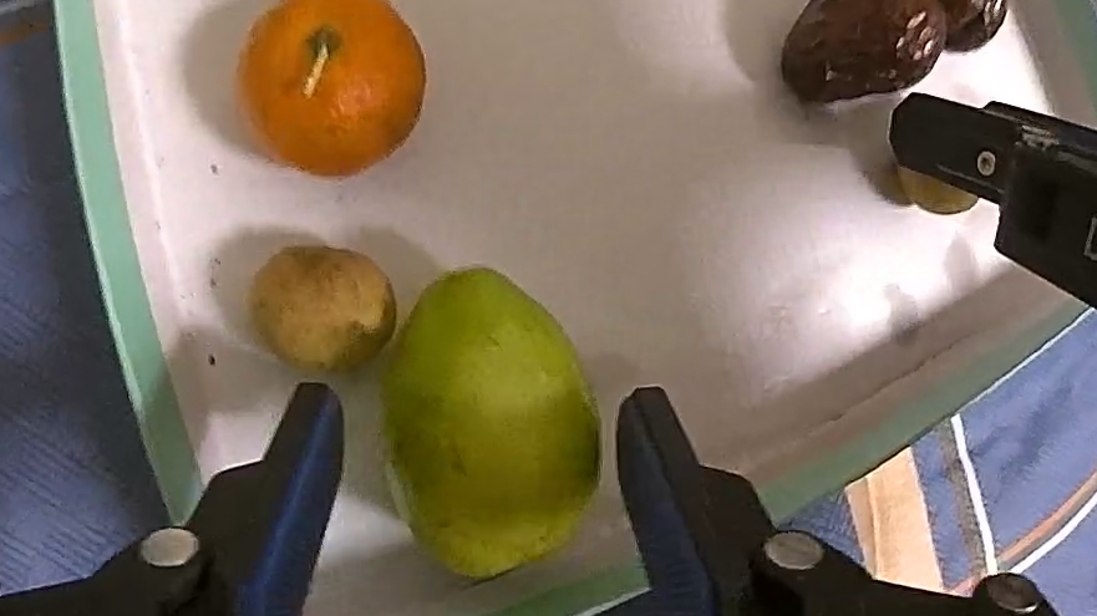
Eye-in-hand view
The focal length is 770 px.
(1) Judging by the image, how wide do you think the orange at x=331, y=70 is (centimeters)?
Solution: 3.4
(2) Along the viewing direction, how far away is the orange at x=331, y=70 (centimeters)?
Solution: 12.8
